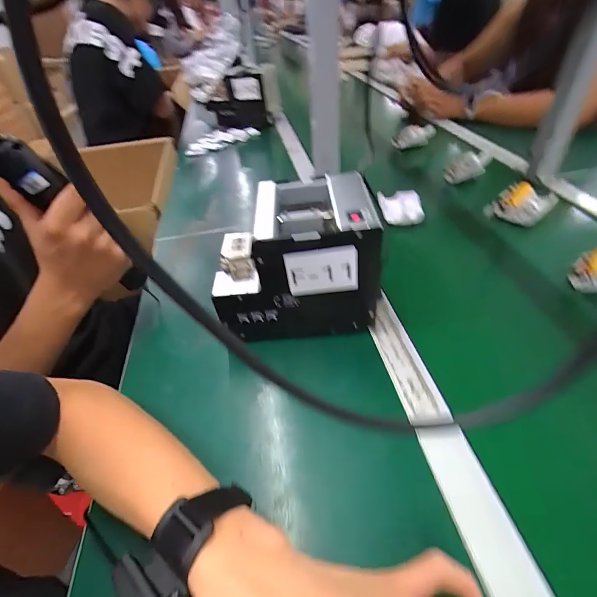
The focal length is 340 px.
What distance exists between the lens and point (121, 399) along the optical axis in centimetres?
31.1

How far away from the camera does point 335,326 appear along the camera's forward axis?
406mm

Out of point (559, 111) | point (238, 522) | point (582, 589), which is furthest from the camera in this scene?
point (559, 111)

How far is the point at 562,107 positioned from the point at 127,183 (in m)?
1.01

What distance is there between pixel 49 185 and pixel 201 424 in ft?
0.92

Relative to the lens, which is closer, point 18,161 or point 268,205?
point 18,161

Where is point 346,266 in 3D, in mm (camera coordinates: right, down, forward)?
(48, -32, 338)

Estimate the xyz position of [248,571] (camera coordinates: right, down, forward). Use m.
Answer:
(-0.029, 0.155, 0.191)

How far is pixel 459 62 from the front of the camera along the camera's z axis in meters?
1.14

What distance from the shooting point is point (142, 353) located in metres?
0.40

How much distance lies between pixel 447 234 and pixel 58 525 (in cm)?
100.9

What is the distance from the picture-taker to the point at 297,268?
1.125 feet

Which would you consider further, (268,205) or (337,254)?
(268,205)

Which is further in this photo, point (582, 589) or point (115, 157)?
point (115, 157)

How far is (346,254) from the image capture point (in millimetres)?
328

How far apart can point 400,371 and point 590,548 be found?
0.23m

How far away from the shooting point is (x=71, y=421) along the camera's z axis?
0.881ft

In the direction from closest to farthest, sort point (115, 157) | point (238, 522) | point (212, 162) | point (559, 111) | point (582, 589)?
point (238, 522), point (582, 589), point (559, 111), point (212, 162), point (115, 157)

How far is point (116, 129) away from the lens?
1.29 m

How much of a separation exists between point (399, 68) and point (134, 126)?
106.1 cm

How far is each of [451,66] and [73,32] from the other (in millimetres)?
1180

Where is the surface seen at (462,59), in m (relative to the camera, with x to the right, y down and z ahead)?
(0.555, -0.808, 1.141)

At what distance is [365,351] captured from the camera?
1.284 ft
